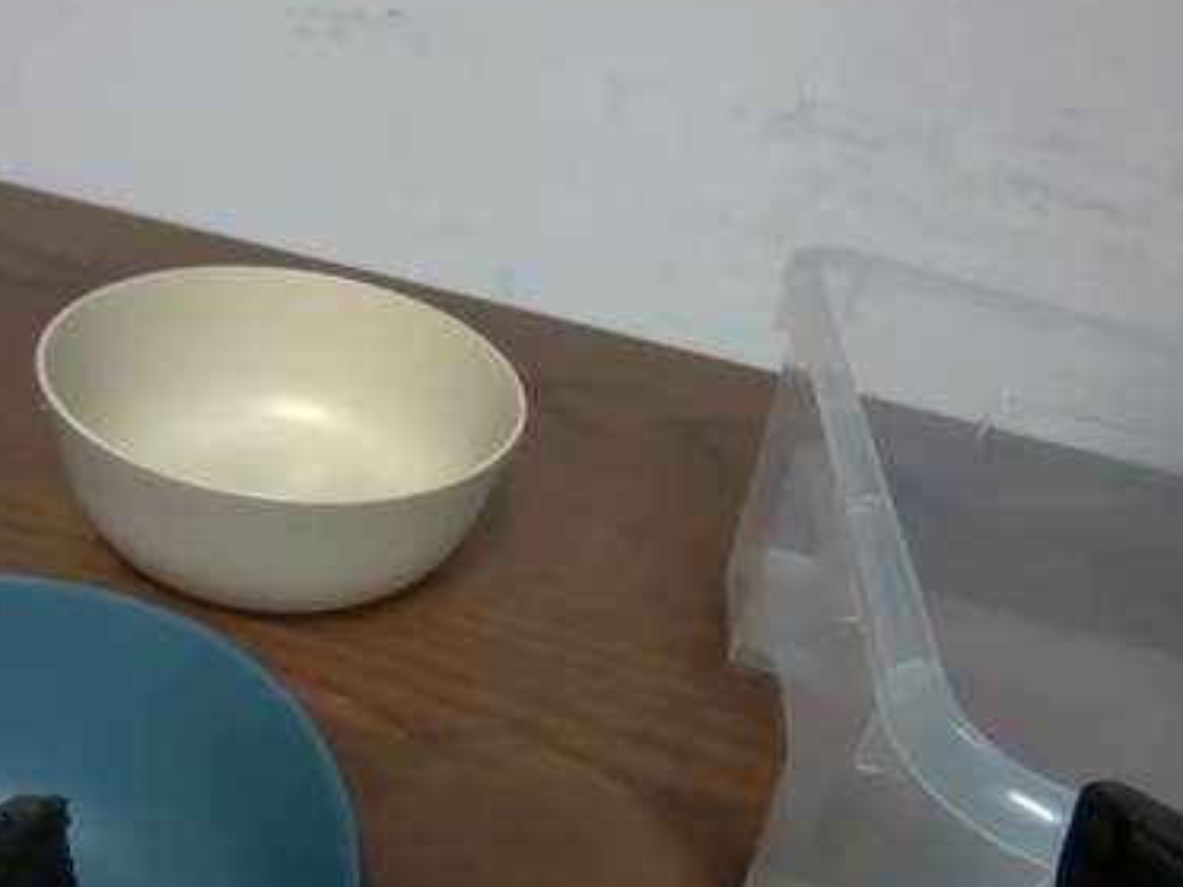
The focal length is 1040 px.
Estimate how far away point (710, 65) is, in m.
0.531
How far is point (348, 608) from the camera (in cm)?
36.2
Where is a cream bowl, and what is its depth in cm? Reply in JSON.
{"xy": [290, 414], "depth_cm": 43.8}
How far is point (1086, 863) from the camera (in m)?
0.082
